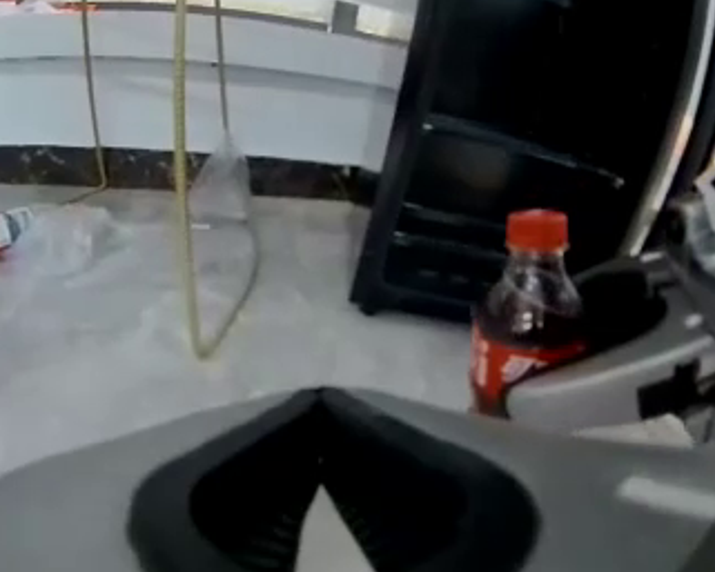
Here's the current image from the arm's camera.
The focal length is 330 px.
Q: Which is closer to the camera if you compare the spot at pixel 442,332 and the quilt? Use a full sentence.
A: I can't find the quilt in this picture.
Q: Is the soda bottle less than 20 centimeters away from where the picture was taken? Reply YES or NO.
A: YES
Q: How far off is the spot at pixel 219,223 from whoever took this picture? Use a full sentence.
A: The range from the camera to the spot at pixel 219,223 is 58.2 centimeters.
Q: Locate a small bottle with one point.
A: 3,234
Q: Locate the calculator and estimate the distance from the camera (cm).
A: I can't see the calculator here.
